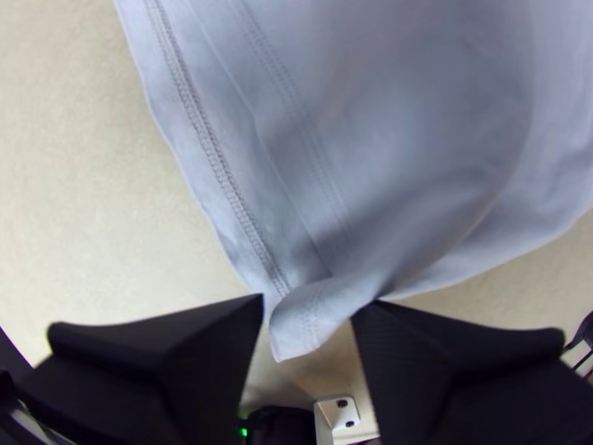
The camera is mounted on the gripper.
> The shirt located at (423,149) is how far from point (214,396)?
about 11.0 centimetres
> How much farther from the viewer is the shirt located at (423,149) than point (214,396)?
about 3.8 centimetres
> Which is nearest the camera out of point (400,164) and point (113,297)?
point (400,164)
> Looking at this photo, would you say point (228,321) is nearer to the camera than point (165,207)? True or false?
true
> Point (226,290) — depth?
about 12.5 centimetres
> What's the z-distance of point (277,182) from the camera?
about 10.6 centimetres
